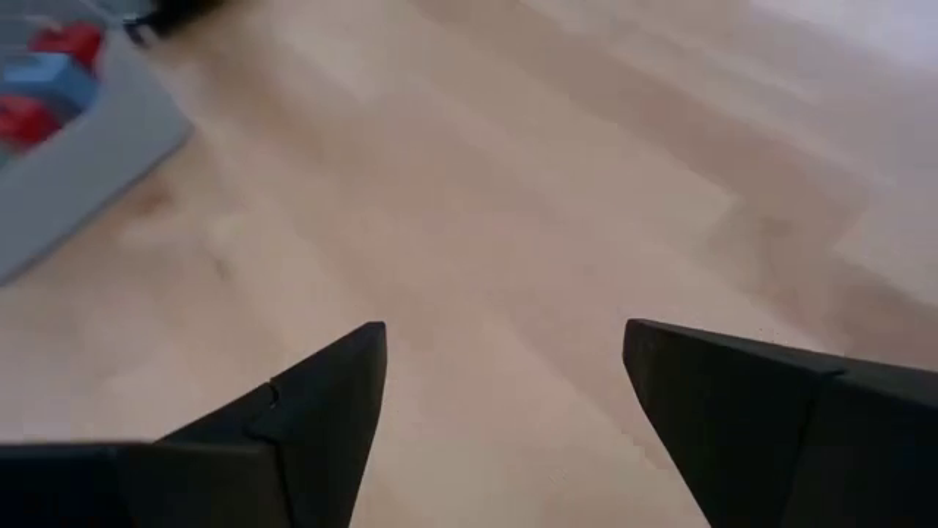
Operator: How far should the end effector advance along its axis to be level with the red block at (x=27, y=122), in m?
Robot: 0.237 m
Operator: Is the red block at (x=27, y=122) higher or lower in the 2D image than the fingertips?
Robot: higher
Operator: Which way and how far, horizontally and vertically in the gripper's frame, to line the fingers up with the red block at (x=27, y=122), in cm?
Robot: left by 30.9 cm, up by 3.2 cm
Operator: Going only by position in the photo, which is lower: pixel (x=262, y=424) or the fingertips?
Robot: pixel (x=262, y=424)
